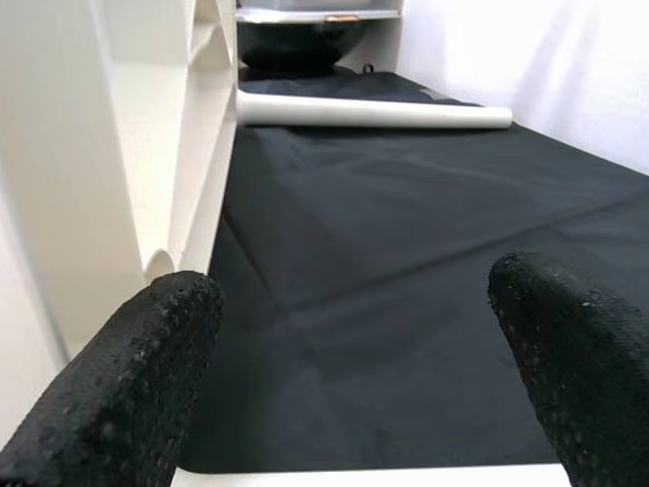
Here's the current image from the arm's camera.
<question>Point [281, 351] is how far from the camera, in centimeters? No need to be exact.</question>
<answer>About 25 centimeters.</answer>
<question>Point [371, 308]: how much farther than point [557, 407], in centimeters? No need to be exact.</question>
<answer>Roughly 21 centimeters.</answer>
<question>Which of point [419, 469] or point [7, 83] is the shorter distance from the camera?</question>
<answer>Point [7, 83] is closest.</answer>
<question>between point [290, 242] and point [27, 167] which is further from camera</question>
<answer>That's point [290, 242].</answer>
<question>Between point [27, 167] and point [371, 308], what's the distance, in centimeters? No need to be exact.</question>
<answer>Straight line: 22 centimeters.</answer>
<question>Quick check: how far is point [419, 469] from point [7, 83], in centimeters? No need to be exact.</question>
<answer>Roughly 20 centimeters in a straight line.</answer>
